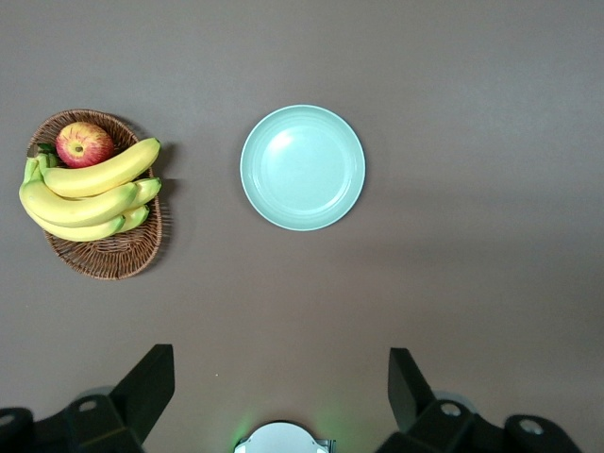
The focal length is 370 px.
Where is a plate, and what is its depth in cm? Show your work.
Location: (303, 159)
Endpoints: (302, 105), (302, 230)
Size in pixels = 230 - 105 = 125 px
Physical size ≈ 20.0 cm
Depth = focal length * physical size / size in pixels = 370 * 20.0 / 125 = 59.2 cm
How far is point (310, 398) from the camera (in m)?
0.710
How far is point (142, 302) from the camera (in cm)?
66.8
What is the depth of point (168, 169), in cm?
61.1
